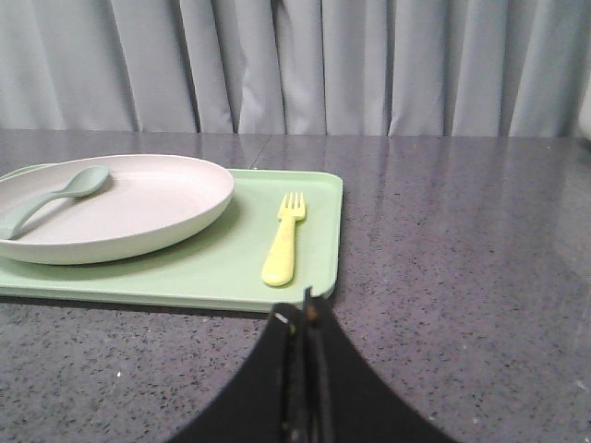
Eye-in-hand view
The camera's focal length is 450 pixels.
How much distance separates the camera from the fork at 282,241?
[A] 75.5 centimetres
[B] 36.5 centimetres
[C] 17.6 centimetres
[B]
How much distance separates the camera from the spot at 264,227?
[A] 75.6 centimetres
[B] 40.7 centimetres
[B]
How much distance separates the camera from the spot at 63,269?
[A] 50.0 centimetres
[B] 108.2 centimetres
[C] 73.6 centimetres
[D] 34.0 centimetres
[D]
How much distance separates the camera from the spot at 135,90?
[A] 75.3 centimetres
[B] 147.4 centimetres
[A]
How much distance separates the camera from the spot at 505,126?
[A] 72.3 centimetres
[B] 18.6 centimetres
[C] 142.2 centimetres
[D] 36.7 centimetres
[A]
